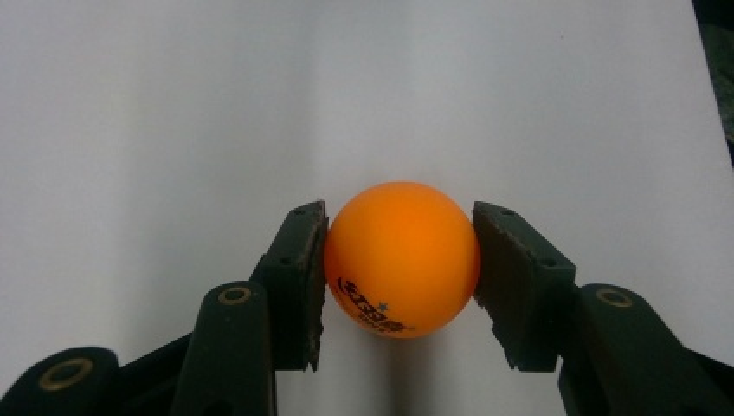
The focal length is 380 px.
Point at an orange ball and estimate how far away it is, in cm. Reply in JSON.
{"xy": [400, 250], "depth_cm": 7.5}
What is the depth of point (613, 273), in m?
0.131
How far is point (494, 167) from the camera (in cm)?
14.0
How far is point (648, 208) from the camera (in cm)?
13.5
